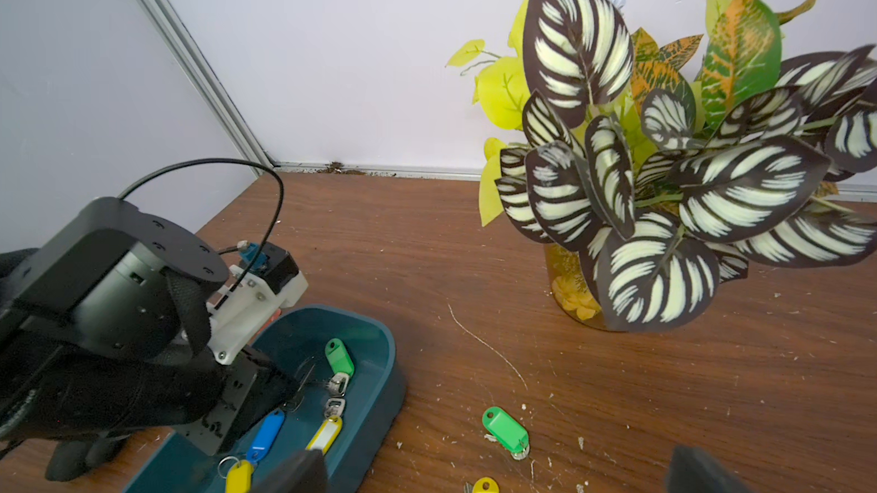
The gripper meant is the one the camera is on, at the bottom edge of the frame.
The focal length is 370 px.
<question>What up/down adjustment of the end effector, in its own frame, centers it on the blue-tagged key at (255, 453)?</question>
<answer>23.6 cm down</answer>
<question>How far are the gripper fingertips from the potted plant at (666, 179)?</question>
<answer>around 16.7 cm</answer>
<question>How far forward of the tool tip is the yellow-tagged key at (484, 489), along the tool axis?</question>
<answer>around 13.9 cm</answer>
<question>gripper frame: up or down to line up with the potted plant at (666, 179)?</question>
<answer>up</answer>
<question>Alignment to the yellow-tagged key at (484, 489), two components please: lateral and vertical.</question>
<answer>0.0 cm left / 21.6 cm down</answer>
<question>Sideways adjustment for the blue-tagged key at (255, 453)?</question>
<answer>22.8 cm left</answer>
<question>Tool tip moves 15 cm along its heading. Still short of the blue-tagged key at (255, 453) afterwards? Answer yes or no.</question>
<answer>yes</answer>
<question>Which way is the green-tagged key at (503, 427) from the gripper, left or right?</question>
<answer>right</answer>
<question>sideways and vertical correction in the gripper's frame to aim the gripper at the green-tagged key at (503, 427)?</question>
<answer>1.7 cm right / 19.6 cm down</answer>
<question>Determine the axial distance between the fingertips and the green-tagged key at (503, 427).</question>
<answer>around 18.2 cm</answer>
